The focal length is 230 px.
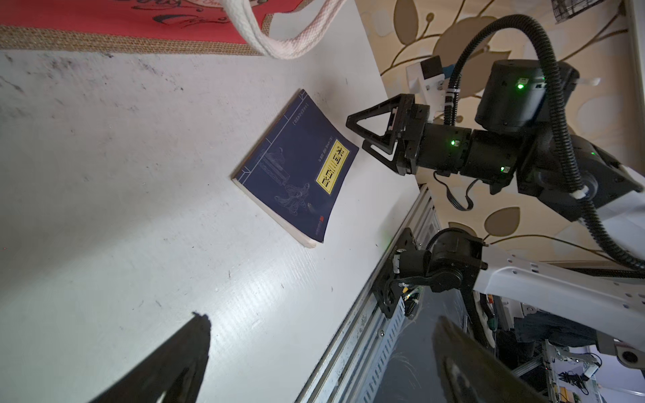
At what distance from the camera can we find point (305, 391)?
0.883ft

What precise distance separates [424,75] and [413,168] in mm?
129

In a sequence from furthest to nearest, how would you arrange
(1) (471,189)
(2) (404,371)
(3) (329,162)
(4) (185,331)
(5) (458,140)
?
(1) (471,189), (2) (404,371), (3) (329,162), (5) (458,140), (4) (185,331)

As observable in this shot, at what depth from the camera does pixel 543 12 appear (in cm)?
42.1

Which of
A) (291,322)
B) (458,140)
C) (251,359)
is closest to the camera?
(251,359)

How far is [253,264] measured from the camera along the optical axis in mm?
248

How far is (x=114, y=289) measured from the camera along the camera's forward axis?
0.169 meters

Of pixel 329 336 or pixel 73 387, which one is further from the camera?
pixel 329 336

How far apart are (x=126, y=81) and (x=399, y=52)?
0.596 m

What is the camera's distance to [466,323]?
686 mm

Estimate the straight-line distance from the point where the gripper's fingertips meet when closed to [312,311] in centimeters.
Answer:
21.9

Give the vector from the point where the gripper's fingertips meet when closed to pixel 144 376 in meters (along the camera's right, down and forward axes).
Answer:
(-0.050, -0.004, -0.032)

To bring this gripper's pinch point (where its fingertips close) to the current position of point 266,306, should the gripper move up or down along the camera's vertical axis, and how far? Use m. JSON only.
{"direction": "down", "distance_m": 0.060}

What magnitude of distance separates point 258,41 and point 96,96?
0.465 ft

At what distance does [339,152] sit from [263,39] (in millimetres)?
228

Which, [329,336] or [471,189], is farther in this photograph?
[471,189]

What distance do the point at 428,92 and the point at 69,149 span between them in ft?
1.305

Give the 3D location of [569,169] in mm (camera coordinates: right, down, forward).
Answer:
(254, -30, 230)

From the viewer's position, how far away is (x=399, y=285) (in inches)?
17.20

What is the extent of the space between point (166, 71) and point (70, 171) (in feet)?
0.383

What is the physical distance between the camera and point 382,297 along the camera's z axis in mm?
397

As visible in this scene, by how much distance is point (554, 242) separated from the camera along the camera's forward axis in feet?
1.827

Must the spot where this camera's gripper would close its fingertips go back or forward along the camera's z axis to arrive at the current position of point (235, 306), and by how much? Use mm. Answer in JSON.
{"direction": "forward", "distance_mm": 133}

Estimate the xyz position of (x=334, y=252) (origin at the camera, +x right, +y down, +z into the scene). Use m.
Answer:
(0.019, 0.074, 0.344)

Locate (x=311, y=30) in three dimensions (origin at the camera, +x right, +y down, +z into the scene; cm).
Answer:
(-0.8, -12.4, 17.6)

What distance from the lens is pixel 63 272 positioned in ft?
0.502

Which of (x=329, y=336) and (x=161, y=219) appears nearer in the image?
(x=161, y=219)
